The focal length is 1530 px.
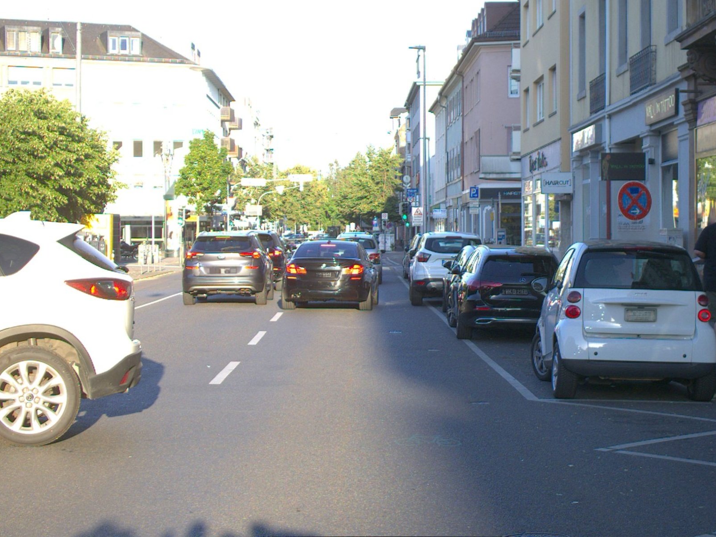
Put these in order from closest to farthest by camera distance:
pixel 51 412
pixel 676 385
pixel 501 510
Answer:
pixel 501 510 < pixel 51 412 < pixel 676 385

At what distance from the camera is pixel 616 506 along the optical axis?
29.8 feet

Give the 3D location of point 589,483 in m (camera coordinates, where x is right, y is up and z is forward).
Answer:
(1.51, -1.40, 10.00)

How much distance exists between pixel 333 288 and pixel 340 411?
17.0 m

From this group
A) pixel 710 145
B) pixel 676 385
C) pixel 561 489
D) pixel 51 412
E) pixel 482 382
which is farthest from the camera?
pixel 710 145

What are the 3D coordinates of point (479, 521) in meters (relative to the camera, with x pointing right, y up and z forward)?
(0.68, -1.42, 8.63)

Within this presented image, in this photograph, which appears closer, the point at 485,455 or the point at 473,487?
the point at 473,487

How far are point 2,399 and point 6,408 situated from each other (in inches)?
3.3

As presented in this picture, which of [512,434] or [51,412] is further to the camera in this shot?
[512,434]

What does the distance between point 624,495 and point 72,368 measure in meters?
4.13

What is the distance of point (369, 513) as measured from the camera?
876 centimetres

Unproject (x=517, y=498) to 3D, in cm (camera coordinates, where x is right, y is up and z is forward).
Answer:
(97, -139, 929)

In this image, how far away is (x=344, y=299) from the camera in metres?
31.0

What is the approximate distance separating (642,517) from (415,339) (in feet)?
50.0

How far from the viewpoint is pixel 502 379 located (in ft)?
57.7

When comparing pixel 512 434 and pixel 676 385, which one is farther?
pixel 676 385

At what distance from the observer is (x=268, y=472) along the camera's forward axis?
1013cm

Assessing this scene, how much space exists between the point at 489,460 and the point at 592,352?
405cm

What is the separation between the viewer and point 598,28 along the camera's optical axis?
42.9m

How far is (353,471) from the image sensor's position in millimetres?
10340

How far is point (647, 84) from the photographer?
1329 inches

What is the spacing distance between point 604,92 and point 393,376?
82.8 ft

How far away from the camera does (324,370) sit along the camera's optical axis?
1846cm
